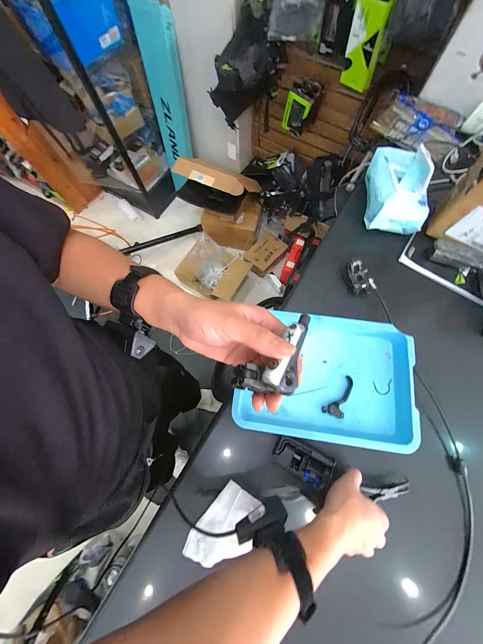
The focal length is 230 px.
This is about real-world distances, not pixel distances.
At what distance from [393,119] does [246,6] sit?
2.377 feet

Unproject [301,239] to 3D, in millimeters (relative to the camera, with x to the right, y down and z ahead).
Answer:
(359, -490, 1386)

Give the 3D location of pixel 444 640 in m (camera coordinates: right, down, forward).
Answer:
(0.549, 0.861, 0.632)

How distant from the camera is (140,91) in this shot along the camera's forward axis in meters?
1.186

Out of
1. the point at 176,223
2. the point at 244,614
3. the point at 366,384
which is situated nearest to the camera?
the point at 244,614

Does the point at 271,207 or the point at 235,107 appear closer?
the point at 235,107

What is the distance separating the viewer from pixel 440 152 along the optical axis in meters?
0.614

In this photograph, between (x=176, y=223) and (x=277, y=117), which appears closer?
(x=277, y=117)

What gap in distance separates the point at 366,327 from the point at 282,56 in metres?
1.139

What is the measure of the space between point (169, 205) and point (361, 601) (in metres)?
1.919

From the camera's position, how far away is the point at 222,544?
0.378 m

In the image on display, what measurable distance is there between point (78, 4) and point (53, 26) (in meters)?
0.134

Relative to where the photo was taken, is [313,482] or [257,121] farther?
[257,121]

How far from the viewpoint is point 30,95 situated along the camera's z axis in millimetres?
1034

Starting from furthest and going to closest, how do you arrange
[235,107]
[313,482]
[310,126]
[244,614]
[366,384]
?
[310,126] → [235,107] → [366,384] → [313,482] → [244,614]

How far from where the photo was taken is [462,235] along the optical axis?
0.509m

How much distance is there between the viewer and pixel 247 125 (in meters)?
1.259

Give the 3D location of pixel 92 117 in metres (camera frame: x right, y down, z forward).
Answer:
(-0.723, -0.991, 1.131)

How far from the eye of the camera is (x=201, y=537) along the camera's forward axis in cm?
39.2

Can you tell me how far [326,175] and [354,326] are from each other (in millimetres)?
1017

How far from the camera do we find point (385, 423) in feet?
1.418

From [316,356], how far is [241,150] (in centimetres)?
142.9

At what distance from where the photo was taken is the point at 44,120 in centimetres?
110.2
